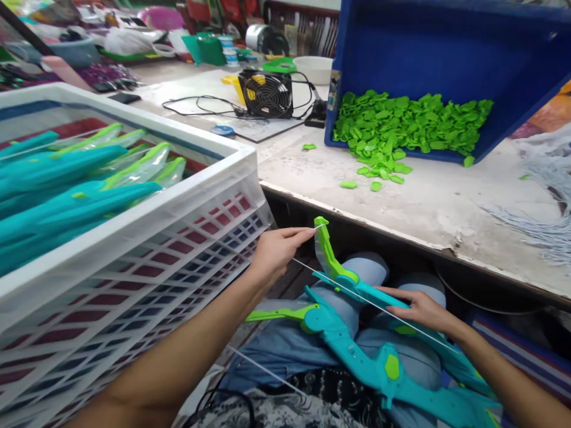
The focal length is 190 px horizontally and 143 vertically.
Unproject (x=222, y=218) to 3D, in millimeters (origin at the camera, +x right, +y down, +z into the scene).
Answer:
(-115, 11, 398)

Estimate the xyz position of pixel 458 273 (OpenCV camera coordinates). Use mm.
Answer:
(603, 278, 547)

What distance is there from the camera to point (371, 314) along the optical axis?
1.235 feet

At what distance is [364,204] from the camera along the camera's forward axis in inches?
16.06

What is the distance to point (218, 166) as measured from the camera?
30.2cm

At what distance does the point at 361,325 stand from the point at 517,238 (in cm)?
42.9

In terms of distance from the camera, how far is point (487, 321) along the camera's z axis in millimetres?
457

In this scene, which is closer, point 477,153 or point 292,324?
point 292,324

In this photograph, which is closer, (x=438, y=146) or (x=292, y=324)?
(x=292, y=324)

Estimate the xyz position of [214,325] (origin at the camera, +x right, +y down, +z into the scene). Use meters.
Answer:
(-0.079, 0.173, 0.246)

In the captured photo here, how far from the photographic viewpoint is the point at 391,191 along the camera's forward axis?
1.403 feet

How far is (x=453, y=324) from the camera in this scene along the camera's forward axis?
0.791 ft

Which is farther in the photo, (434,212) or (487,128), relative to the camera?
(487,128)

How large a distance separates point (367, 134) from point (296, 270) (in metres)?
0.87

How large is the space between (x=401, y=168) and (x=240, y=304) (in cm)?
53.5

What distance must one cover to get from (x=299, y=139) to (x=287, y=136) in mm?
41

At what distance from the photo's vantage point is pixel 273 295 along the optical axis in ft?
3.06

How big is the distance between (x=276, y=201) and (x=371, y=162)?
0.971 ft

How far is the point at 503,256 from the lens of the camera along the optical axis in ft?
0.97

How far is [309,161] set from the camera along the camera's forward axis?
521 millimetres

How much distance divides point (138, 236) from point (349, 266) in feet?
1.29
